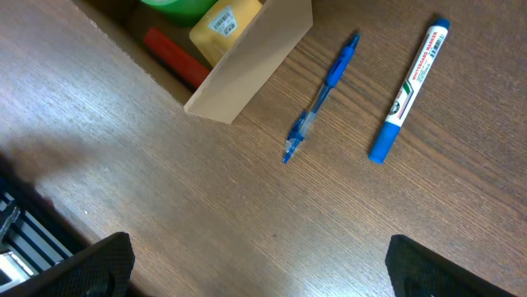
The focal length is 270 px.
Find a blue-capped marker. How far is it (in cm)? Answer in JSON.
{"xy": [438, 31], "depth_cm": 23.5}
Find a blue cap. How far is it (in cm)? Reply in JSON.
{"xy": [390, 129], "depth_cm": 24.5}
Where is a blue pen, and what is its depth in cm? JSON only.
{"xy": [297, 134], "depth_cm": 27.0}
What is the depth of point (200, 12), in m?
0.279
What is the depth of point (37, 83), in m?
0.355
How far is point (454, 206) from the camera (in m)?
0.245
